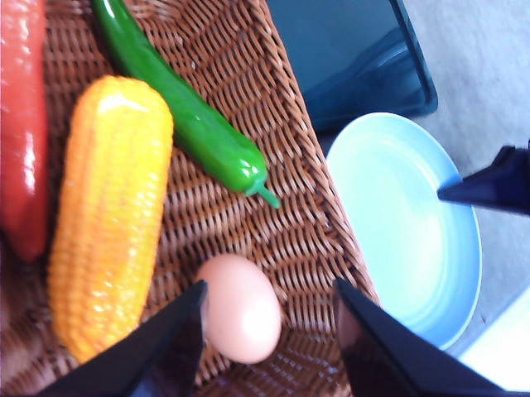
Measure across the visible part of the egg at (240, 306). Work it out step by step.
Actual size ≈ 5.7 cm
Edge pixels: (233, 255), (248, 363)
Size in the image = sqrt((248 - 233)^2 + (363 - 255)^2) = 109 px
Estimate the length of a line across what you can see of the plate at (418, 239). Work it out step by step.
Actual size ≈ 21.1 cm
Edge pixels: (371, 113), (459, 336)
Size in the image = sqrt((459 - 371)^2 + (336 - 113)^2) = 240 px
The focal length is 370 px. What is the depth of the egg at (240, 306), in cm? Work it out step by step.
Distance from the camera = focal length * actual size / size in the image = 370 * 5.7 / 109 = 19.3 cm
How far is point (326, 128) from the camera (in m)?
0.33
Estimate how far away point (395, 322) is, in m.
0.10
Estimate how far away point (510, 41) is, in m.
0.62
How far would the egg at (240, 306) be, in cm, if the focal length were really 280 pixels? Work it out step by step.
Distance from the camera = focal length * actual size / size in the image = 280 * 5.7 / 109 = 14.6 cm
